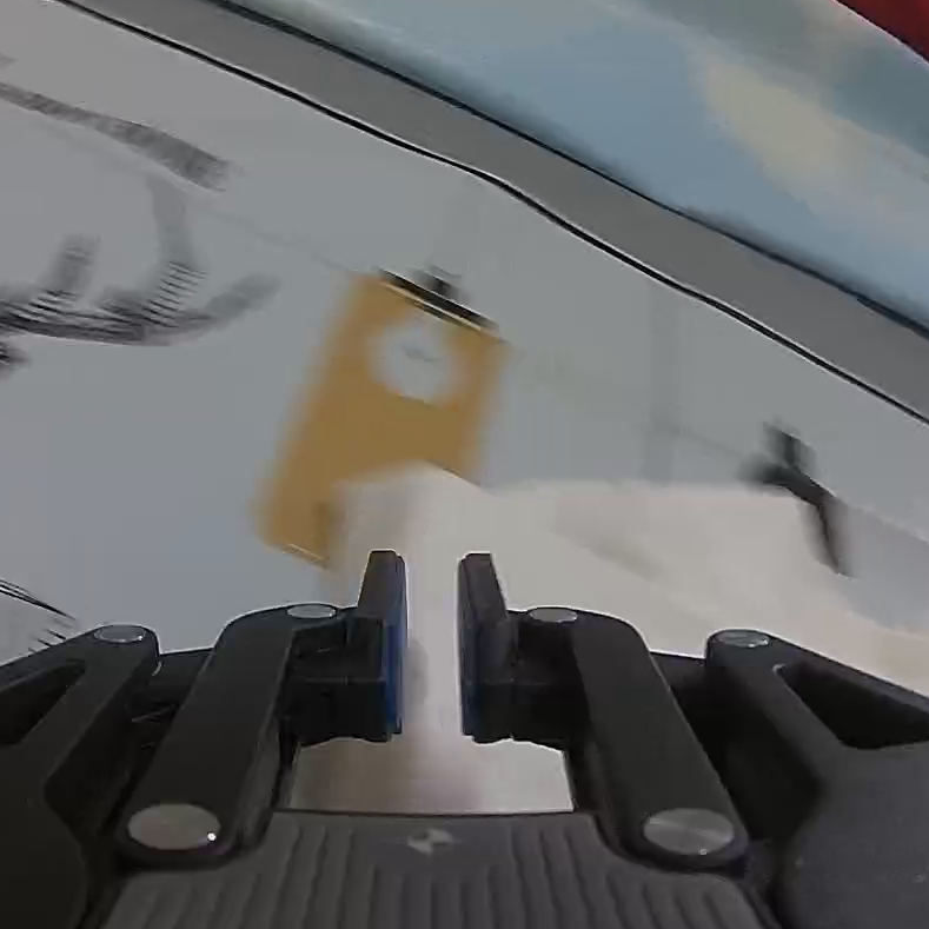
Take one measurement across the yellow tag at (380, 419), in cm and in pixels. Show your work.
True span ≈ 6.2 cm
Edge pixels: (303, 387), (479, 461)
Span in the image = √((479 − 303)² + (461 − 387)²) = 191 px
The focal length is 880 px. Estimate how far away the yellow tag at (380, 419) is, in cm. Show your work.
Depth = focal length × true span / span in the image = 880 × 6.2 / 191 = 28.6 cm
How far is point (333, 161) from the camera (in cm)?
34.9
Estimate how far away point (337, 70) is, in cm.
38.7
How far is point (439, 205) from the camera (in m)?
0.358
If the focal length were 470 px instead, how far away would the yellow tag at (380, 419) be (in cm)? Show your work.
Depth = focal length × true span / span in the image = 470 × 6.2 / 191 = 15.3 cm
